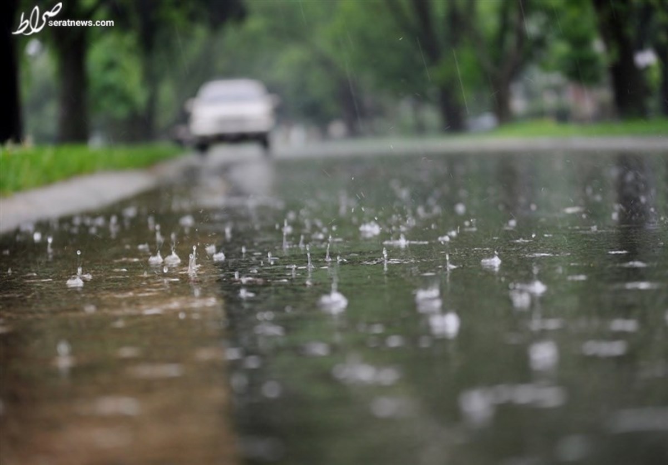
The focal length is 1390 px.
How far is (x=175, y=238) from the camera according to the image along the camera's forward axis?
12453 mm

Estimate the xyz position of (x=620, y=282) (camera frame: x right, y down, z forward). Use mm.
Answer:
(1567, 275, 7562)

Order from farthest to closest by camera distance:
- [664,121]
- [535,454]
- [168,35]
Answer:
[168,35] > [664,121] > [535,454]

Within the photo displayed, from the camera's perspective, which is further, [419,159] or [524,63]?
[524,63]

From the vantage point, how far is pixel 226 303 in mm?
7461

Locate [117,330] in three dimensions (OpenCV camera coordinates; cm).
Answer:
(-104, 47, 664)

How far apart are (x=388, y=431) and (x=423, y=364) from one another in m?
1.03

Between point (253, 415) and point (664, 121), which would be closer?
point (253, 415)

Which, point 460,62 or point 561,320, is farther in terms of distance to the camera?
point 460,62

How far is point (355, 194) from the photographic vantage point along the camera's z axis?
61.2 feet

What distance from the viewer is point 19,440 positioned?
4418mm

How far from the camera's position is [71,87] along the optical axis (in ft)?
109

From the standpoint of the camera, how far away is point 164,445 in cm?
425

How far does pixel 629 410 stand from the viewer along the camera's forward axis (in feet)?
14.5

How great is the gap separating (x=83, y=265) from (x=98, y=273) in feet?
2.25

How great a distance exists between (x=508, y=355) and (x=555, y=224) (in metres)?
6.72

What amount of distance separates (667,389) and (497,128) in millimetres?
49022

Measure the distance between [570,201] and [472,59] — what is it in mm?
43746

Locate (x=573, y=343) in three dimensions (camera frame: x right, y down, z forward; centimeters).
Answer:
(98, 45, 567)

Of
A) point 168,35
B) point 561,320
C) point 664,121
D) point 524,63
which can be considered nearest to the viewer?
point 561,320

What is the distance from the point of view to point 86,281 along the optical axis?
29.3ft

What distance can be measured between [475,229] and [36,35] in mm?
21347

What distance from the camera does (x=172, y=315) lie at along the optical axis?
23.1 feet
